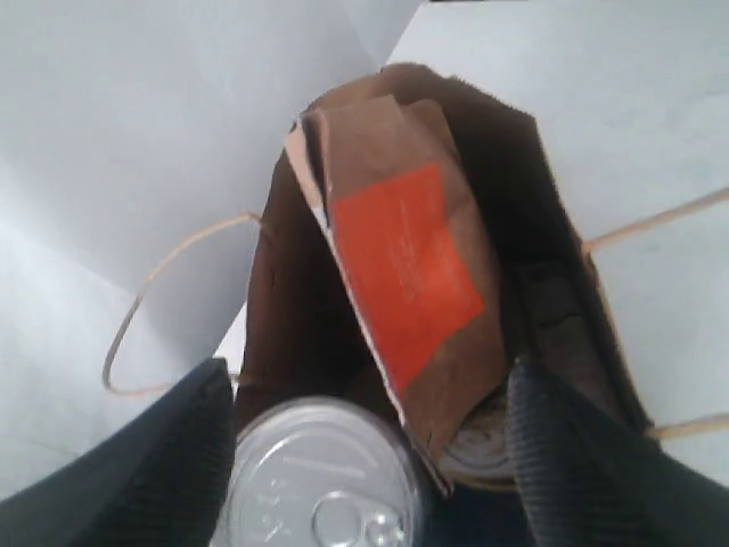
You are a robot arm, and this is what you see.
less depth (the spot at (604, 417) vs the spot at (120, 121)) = spot at (604, 417)
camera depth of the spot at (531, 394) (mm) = 101
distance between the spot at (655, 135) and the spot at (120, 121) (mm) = 511
